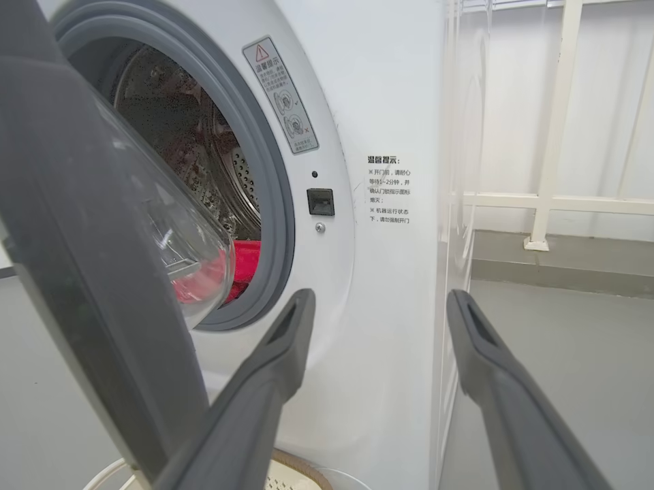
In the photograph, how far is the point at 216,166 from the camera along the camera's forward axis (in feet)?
2.197

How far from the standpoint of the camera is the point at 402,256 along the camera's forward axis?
0.778 feet

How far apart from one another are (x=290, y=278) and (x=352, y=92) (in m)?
0.179

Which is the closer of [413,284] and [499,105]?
[413,284]

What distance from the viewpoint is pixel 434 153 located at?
200mm

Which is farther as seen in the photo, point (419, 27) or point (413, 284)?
point (413, 284)

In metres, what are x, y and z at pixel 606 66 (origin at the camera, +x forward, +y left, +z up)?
(0.741, -0.707, 0.458)

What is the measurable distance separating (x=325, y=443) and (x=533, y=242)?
83.6cm

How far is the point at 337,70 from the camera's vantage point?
20.6 centimetres

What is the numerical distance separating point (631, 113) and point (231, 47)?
1.019 metres

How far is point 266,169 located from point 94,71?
0.789 feet

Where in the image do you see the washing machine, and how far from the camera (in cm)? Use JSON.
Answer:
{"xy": [377, 103], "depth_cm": 20.3}

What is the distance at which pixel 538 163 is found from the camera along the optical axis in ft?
2.852

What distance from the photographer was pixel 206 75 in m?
0.264

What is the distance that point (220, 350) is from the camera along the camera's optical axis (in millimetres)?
414

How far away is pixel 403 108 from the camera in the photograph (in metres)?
0.197

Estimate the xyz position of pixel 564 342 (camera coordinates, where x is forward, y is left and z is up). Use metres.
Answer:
(0.662, -0.515, -0.214)

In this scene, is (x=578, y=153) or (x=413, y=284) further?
(x=578, y=153)
